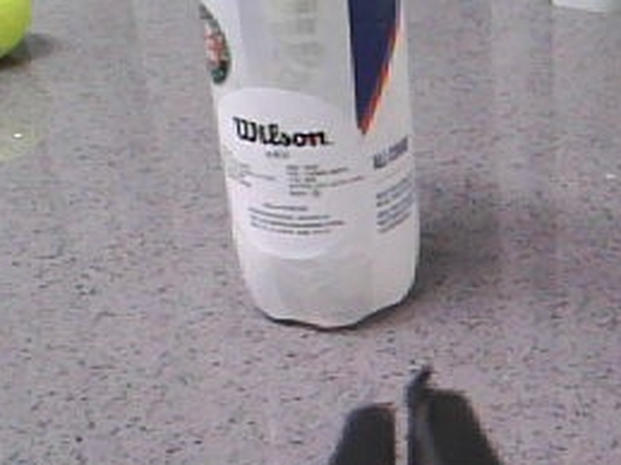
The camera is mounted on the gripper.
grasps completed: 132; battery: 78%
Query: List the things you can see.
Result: A clear Wilson container, part of a yellow-green ball, part of a white object, a speckled grey surface and dark gripper tips.
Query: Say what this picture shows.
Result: It shows a clear Wilson container standing on a speckled grey surface, with dark gripper tips in front of it.
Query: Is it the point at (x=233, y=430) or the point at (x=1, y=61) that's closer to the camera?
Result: the point at (x=233, y=430)
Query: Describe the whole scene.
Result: A clear plastic container with a Wilson label stands on a speckled grey surface, its top cut off by the edge of the view. Part of a yellow-green ball shows at the upper left, and a bit of something white shows at the upper right. The blurry dark tips of a gripper reach in from the bottom.
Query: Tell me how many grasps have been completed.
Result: 132 grasps
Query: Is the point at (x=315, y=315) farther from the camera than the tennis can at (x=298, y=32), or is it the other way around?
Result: the point at (x=315, y=315)
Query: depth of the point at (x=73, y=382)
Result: 44.5 cm
